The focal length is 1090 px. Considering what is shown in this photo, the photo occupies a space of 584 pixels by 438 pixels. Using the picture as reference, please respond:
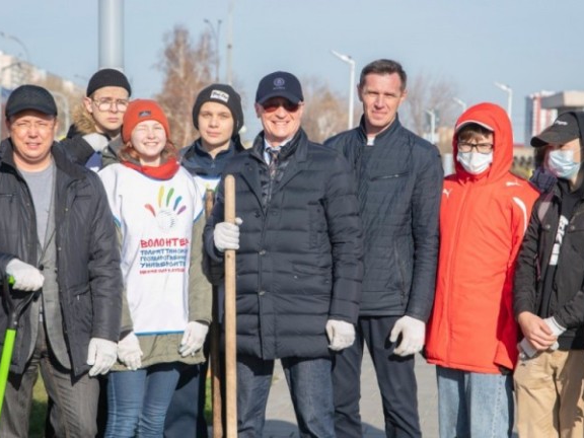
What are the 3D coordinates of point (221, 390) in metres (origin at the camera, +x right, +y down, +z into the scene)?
(-0.38, 0.93, 5.89)

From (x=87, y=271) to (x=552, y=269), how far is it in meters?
2.19

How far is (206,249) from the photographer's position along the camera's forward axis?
5422 millimetres

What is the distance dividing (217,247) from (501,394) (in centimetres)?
155

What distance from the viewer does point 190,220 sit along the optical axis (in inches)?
217

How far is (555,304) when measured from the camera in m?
5.14

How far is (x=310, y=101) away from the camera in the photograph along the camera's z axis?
226 feet

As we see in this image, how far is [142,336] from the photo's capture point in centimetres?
538

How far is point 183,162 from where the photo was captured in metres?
5.98

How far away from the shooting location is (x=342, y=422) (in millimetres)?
5783

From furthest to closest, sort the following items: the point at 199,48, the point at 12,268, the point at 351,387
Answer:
the point at 199,48 → the point at 351,387 → the point at 12,268

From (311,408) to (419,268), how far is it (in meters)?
0.87

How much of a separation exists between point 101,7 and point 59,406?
3.31 metres

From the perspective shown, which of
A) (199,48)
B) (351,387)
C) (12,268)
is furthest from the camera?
(199,48)

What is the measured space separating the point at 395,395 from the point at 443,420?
0.28m

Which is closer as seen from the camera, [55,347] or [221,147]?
[55,347]

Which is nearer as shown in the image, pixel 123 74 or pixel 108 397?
pixel 108 397

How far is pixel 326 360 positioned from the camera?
17.7 ft

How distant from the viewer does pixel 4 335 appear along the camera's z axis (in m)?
4.98

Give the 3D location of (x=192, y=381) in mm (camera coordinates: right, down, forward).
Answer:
(-550, 896, 6032)

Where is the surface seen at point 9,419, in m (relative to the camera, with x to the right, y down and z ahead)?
(-1.31, 0.93, 5.10)

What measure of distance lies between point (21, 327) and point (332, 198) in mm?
1586

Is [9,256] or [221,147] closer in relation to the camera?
[9,256]
